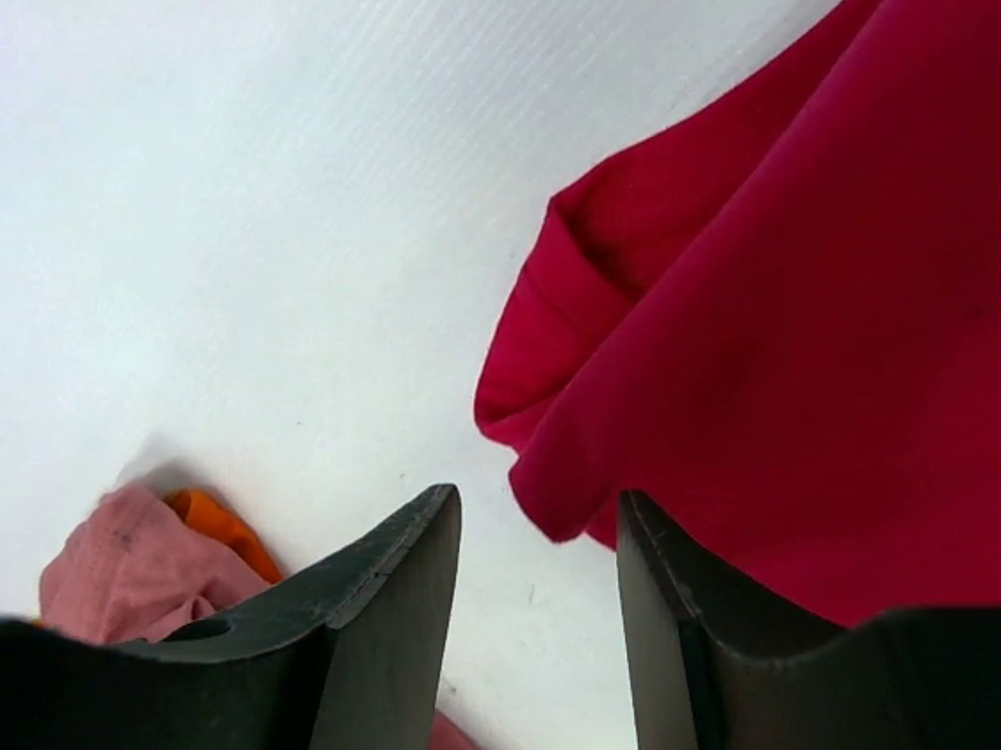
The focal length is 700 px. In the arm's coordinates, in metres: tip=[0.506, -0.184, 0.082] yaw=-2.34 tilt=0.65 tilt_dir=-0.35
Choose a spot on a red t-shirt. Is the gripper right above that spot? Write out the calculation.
Red t-shirt: pixel (829, 319)
Spot straight below the gripper: (564, 469)
Error right in the picture ≈ 0.056 m
Error up in the picture ≈ 0.037 m
Picture right, in the arm's axes = (cos(yaw), sin(yaw)) = (cos(-2.34), sin(-2.34)) = (-0.696, -0.718)
Picture up, in the arm's axes = (-sin(yaw), cos(yaw)) = (0.718, -0.696)
Move = error right × picture right + error up × picture up = 0.056 × (-0.696, -0.718) + 0.037 × (0.718, -0.696) = (-0.012, -0.066) m
Goal = tip + move = (0.506, -0.184) + (-0.012, -0.066) = (0.494, -0.250) m
Length of the move = √((-0.012)² + (-0.066)²) = 0.067 m
Lined up (within 0.02 m)? 0.067 ≥ 0.02, so no
